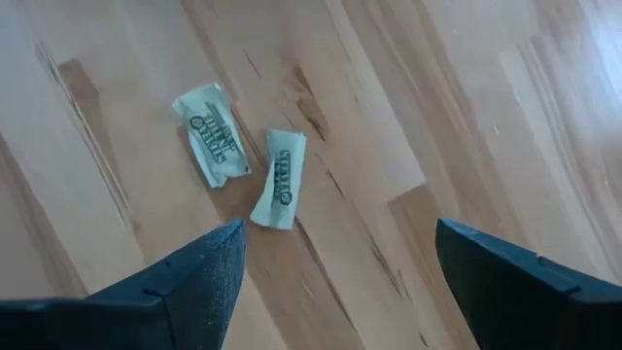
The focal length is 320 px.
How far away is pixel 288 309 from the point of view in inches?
7.98

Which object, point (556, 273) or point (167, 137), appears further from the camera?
point (167, 137)

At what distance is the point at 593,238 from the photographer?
0.231 m

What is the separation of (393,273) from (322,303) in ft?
0.168

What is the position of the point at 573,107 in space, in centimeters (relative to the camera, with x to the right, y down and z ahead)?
(18.9, -5.1, 22.9)

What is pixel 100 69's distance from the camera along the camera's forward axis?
190 millimetres

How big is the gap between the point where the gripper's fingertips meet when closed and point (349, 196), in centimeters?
10.0

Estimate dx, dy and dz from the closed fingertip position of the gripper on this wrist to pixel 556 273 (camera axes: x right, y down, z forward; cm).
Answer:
(4.1, 0.2, -4.2)

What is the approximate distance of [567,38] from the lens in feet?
0.751

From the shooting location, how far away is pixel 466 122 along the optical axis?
0.219m

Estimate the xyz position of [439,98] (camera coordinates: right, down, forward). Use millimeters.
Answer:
(85, -54, 216)

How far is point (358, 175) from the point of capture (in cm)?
20.9

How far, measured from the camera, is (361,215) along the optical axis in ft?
0.685

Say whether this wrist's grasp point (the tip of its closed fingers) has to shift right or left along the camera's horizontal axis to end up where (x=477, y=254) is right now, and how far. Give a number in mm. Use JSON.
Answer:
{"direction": "right", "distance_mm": 32}

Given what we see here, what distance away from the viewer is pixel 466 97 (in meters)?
0.219

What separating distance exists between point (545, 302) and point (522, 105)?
0.206 m

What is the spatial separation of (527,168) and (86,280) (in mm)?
300

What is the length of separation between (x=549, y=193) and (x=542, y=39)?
112mm

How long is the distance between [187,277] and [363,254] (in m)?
0.157

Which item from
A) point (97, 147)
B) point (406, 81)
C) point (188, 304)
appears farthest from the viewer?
point (406, 81)

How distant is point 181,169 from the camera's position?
195mm

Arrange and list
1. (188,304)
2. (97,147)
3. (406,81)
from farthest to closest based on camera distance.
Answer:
(406,81)
(97,147)
(188,304)

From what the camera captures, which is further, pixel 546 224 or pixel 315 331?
pixel 546 224

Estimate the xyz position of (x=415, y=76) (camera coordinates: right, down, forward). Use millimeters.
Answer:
(68, -68, 214)

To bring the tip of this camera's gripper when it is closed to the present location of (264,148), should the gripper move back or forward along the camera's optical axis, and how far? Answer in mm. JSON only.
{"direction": "forward", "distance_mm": 92}

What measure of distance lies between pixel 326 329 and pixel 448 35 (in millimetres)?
215

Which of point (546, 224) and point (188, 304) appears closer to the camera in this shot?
point (188, 304)
